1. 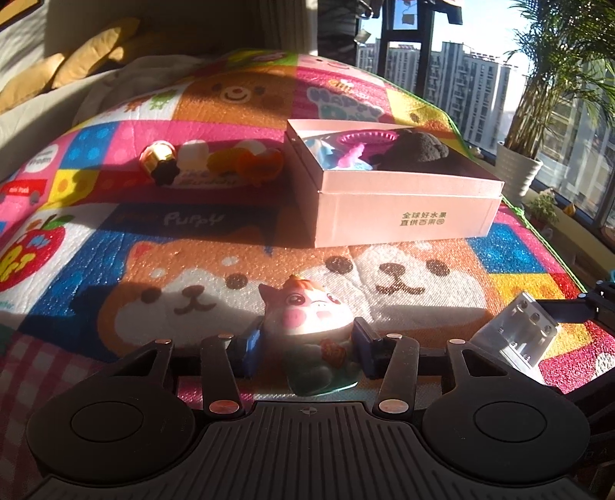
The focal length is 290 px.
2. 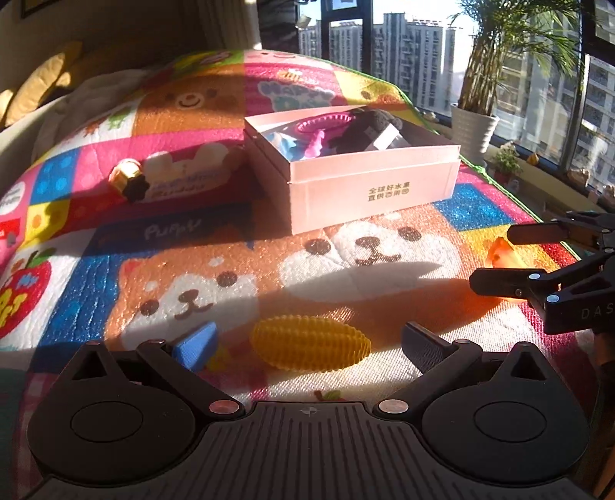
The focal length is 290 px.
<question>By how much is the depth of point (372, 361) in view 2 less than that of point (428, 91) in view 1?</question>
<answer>217.3 centimeters</answer>
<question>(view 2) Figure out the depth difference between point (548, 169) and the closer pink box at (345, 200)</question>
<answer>107.2 centimeters</answer>
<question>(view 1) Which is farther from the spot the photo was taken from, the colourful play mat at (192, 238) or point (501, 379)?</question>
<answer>the colourful play mat at (192, 238)</answer>
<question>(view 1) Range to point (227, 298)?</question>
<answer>19.2 centimeters</answer>
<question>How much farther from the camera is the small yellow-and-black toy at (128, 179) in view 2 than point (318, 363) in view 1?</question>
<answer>17.6 centimeters</answer>
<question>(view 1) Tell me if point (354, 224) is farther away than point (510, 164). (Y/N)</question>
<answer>N</answer>
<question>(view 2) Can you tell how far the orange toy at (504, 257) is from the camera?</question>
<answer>18.1 centimeters</answer>
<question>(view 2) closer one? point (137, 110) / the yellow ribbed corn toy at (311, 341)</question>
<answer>the yellow ribbed corn toy at (311, 341)</answer>
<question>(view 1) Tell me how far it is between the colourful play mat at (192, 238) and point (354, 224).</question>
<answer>14.2 centimeters</answer>
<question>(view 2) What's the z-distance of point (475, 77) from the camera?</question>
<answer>129.1 centimeters</answer>
